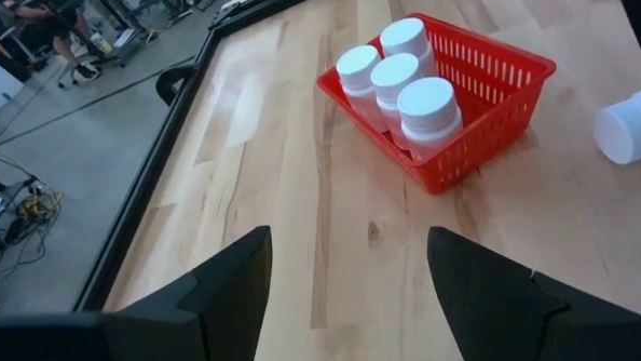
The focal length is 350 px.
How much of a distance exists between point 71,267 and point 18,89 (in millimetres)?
3520

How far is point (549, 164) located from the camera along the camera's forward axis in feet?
0.778

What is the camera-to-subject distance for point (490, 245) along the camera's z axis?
0.727ft

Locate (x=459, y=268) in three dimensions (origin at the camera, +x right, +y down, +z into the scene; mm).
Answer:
(34, 22, 86)

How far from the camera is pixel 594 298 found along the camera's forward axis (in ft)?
0.207

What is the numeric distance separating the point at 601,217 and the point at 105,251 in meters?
0.429

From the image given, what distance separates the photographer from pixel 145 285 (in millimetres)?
335

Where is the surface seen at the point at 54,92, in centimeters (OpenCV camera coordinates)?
(-330.5, -109.3, 428.4)

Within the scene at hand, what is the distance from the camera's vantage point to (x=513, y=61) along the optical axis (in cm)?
24.0

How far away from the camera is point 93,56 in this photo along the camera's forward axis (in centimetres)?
376.8

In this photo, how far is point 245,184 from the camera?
14.33 inches

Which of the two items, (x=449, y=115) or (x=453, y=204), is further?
(x=453, y=204)

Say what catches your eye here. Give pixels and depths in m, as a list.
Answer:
- red basket (489, 91): 0.275 m

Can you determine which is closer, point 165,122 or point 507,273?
point 507,273

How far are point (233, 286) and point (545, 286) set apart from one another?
0.202ft

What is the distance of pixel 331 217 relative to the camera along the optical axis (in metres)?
0.290

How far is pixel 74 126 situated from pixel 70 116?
1.283 feet

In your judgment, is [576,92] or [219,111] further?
[219,111]
